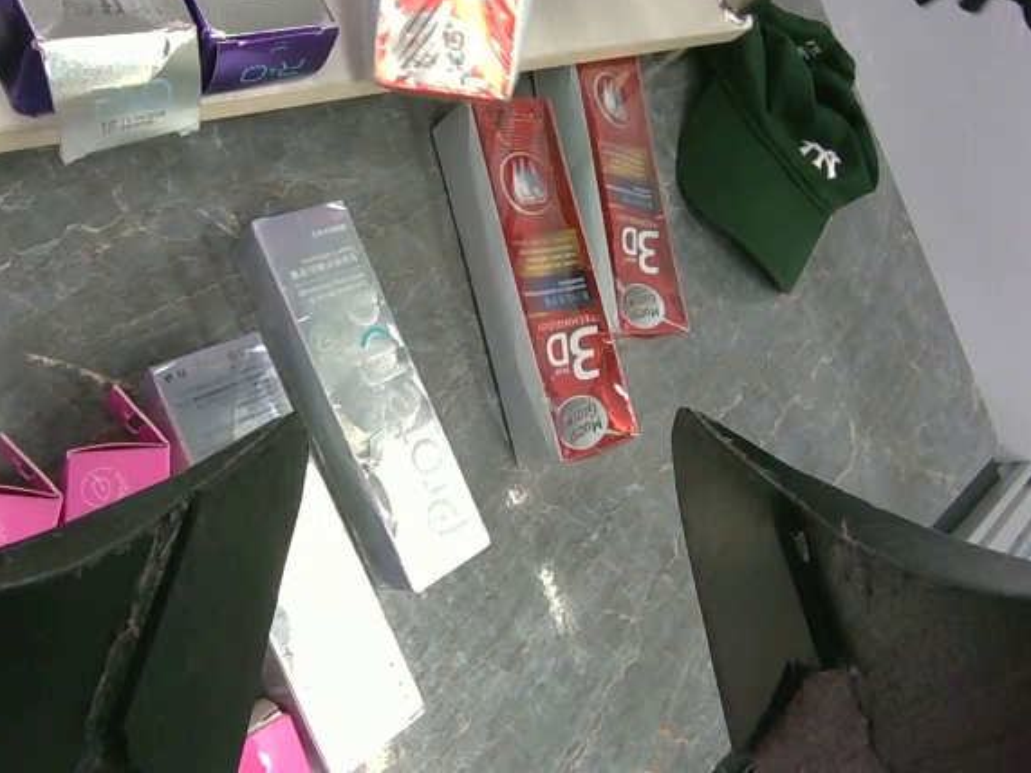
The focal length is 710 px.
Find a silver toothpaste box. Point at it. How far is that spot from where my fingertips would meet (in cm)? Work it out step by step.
Where the fingertips would meet: at (488, 430), depth ≈ 14.9 cm
Silver toothpaste box: at (331, 331), depth ≈ 29.9 cm
Forward = object depth - fingertip depth = 29.9 - 14.9 = 15.0 cm
Right of the fingertips ≈ -6.8 cm
Down from the fingertips ≈ -2.3 cm
Total distance = √(forward² + right² + down²) = √(15.0² + (-6.8)² + (-2.3)²) = 16.6 cm
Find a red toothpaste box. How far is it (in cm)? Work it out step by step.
Pixel: (567, 410)
Edge pixels: (475, 294), (591, 264)
Apparent span = √((591 - 475)² + (294 - 264)²) = 120 px
Actual span ≈ 6.5 cm
Depth = focal length · actual span / apparent span = 710 · 6.5 / 120 = 38.5 cm
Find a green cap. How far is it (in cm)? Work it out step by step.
Pixel: (777, 150)
Edge pixels: (713, 76), (853, 202)
Apparent span = √((853 - 713)² + (202 - 76)²) = 188 px
Actual span ≈ 14.3 cm
Depth = focal length · actual span / apparent span = 710 · 14.3 / 188 = 54.0 cm
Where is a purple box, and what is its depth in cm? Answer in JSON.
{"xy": [255, 0], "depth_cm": 23.9}
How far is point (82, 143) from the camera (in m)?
0.226
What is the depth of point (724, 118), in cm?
51.8
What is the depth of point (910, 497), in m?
0.590
